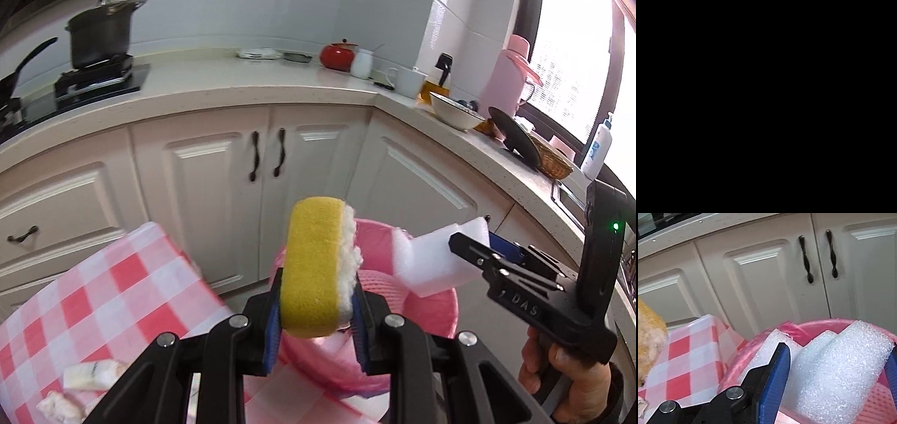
Question: In three-dimensional space, how far apart are the white foam sheet @ (837, 379) and the spot at (685, 293)? Use a full sentence.
Answer: The 3D distance between the white foam sheet @ (837, 379) and the spot at (685, 293) comes to 62.5 cm.

Question: Farther one, the white foam sheet @ (837, 379) or the spot at (825, 218)? Use a full sentence.
Answer: Ranking the white foam sheet @ (837, 379) and the spot at (825, 218) by depth, the farther comes out as the spot at (825, 218).

Question: The spot at (785, 390) from the spot at (692, 225), distance? Use a full sentence.
Answer: From the spot at (785, 390) to the spot at (692, 225) it is 48.2 cm.

Question: Which is nearer to the camera, would you say: the spot at (774, 389) or the spot at (807, 314)? Use a full sentence.
Answer: Of the spot at (774, 389) and the spot at (807, 314), the one in front from the camera's view is the spot at (774, 389).

Question: How far is the spot at (692, 225) from me, looking through this camera? Use a full sentence.
Answer: Seen from the camera, the spot at (692, 225) lies at a depth of 49.2 cm.

Question: please estimate depth for the spot at (785, 390)
Use a full sentence.
Answer: The distance between the lens and the spot at (785, 390) is 12.1 cm.

Question: What is the direct line distance between the spot at (807, 314) and the spot at (774, 389)? Use a full sentence.
Answer: The actual distance between the spot at (807, 314) and the spot at (774, 389) is close to 58.2 cm.

